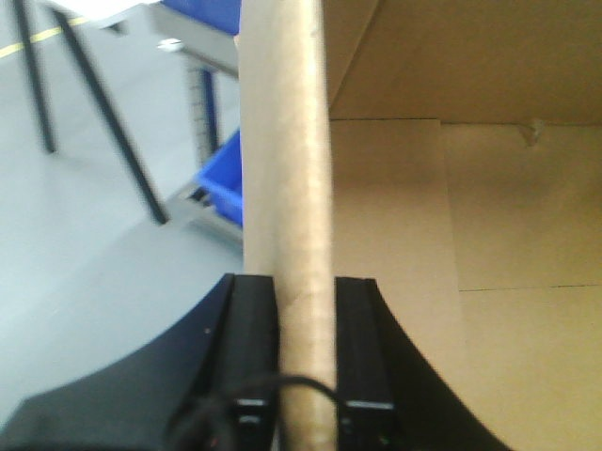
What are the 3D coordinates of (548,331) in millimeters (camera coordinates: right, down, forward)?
(181, 89, 329)

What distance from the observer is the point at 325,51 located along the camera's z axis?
10.05 inches

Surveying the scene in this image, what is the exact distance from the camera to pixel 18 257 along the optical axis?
1.38 meters

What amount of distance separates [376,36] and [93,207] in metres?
1.43

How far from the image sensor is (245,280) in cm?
10.7

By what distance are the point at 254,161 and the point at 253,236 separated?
0.96 inches

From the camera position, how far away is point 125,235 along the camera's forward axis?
1.44 meters

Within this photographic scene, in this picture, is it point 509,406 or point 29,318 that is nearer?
point 509,406

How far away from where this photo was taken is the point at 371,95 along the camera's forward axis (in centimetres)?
31.5

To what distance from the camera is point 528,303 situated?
336 mm

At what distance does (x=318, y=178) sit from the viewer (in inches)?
3.84

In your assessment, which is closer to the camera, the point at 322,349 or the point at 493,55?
the point at 322,349

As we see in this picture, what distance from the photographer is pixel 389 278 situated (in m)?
0.32

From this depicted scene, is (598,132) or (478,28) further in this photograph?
(598,132)

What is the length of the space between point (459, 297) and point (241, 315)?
0.881 feet

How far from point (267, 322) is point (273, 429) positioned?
0.064ft

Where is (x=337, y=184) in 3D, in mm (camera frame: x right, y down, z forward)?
(34, -14, 333)

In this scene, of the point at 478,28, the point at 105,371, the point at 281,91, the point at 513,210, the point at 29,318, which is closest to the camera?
the point at 105,371

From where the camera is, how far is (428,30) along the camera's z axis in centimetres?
25.2

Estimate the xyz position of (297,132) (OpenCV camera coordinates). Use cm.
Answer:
(0.2, -1.6, 10.1)

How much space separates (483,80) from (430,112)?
47 millimetres

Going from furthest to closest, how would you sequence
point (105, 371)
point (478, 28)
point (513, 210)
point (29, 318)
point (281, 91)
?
1. point (29, 318)
2. point (513, 210)
3. point (478, 28)
4. point (281, 91)
5. point (105, 371)

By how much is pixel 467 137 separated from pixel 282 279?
31.5cm
